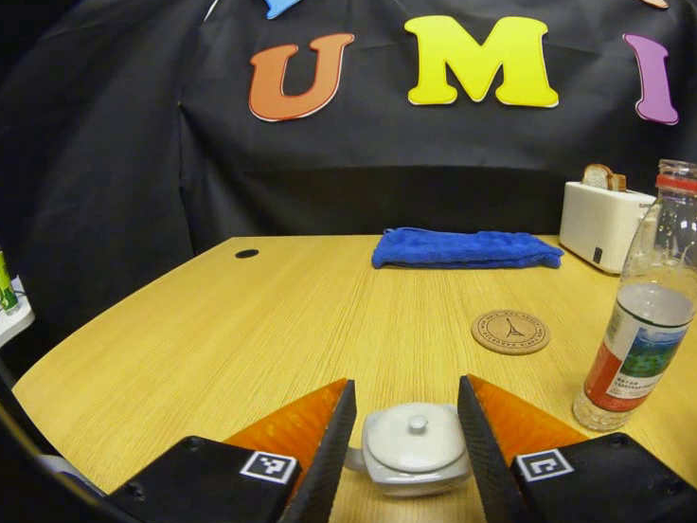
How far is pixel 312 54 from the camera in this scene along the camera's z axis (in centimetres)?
63.0

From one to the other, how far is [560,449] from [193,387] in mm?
302

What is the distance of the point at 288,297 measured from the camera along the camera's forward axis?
437 mm

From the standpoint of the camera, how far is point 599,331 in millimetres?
257

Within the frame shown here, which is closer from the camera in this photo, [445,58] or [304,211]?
[445,58]

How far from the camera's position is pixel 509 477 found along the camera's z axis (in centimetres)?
5.6

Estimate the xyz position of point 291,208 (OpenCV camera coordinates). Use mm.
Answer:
(-151, -152, 764)

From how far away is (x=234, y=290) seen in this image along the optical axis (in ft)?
1.57

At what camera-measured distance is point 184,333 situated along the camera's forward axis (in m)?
0.35

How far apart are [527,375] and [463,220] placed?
0.48 meters

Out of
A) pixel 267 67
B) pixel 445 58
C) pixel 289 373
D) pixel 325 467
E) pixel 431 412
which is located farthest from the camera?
pixel 267 67

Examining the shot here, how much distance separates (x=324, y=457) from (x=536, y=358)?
254 mm

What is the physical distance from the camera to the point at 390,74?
1.901 ft

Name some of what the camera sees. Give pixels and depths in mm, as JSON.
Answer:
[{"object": "folded blue towel", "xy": [467, 248], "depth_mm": 492}, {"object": "pale wooden desk", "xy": [214, 331], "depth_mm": 355}, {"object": "round cork coaster", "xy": [509, 332], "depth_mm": 292}, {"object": "small white ceramic teapot", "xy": [413, 449], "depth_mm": 107}]

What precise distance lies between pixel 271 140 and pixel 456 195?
49.5 cm

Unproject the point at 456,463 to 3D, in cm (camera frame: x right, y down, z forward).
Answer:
(4.2, 10.3, 10.0)

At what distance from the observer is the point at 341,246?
668mm

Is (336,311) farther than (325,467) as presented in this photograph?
Yes
